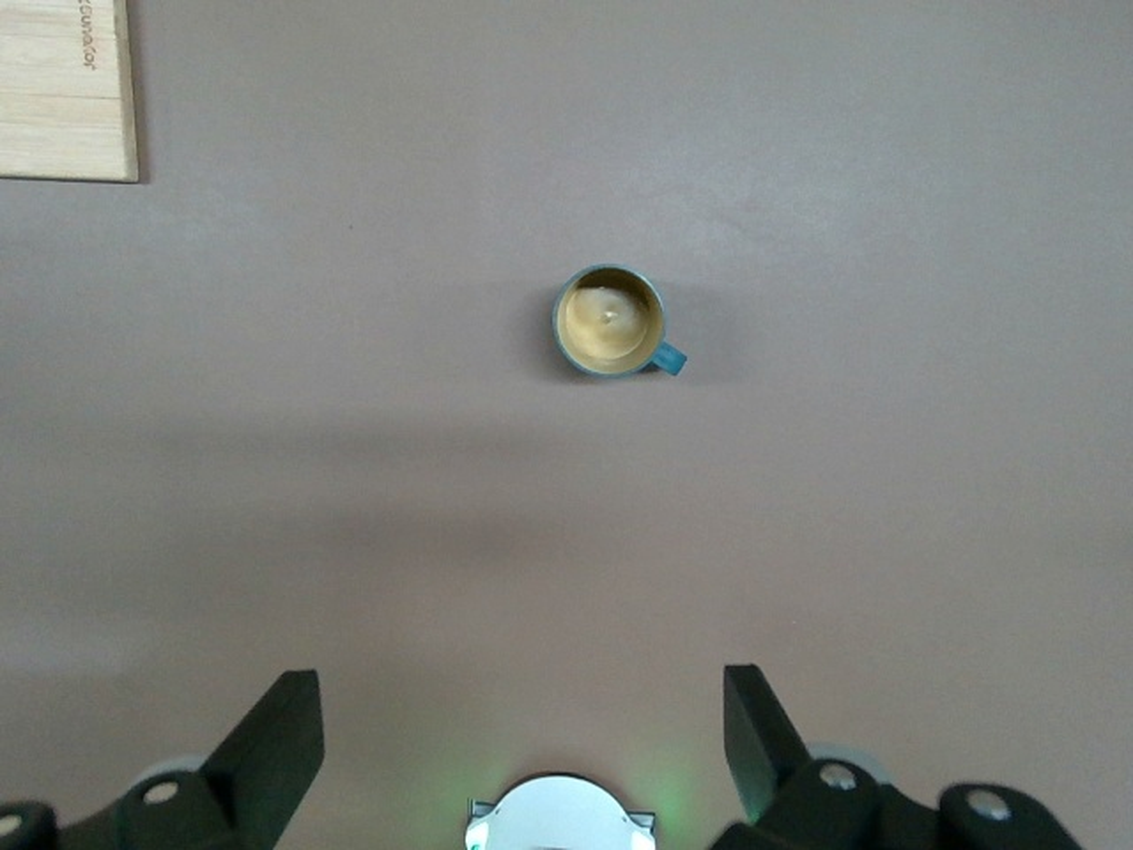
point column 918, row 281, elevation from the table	0.0 centimeters
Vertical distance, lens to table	60.1 centimeters
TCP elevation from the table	45.2 centimeters
